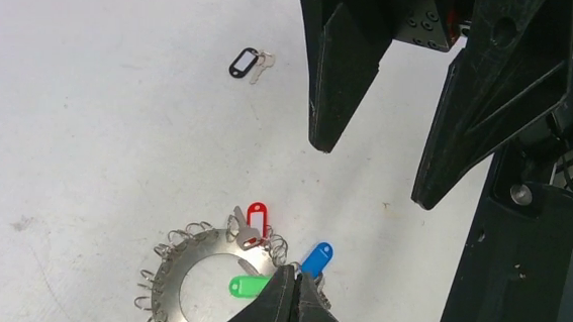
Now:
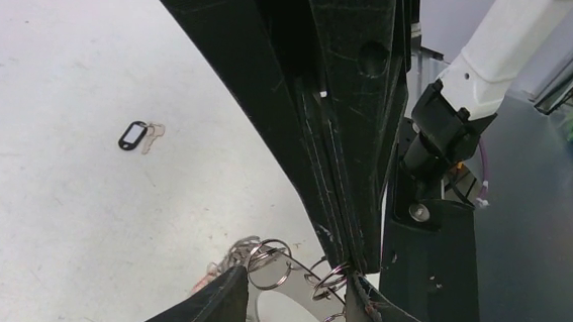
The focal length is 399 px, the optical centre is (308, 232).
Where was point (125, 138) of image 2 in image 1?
[236, 65]
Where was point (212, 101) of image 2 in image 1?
hidden
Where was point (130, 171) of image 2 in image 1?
[237, 100]
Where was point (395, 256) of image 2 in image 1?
[483, 236]
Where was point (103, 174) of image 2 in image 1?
[211, 99]
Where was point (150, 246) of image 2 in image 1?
[245, 180]
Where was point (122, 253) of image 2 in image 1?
[219, 182]
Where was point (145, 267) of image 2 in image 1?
[238, 200]
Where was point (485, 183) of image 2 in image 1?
out of view
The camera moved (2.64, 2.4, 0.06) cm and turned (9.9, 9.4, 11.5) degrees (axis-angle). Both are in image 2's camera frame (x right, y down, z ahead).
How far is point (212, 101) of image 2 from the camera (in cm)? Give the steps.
In image 1: hidden, so can't triangulate
Estimated depth ≈ 55.7 cm
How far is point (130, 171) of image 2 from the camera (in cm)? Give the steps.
In image 1: (237, 100)
Lens distortion: small
Corrected for the turn = (237, 100) rotated by (-9.9, -9.4, -11.5) degrees = (152, 192)
Parallax in x = 152 - 130 = 22 px
Pixels from centre = 152 - 308 = -156 px
Depth = (focal length · move right - pixels from centre · move ahead) / parallax = (399 · 2.64 - (-156) · 0.06) / 22 = (1053.36 - (-9.36)) / 22 = 1062.72 / 22 = 48.3 cm
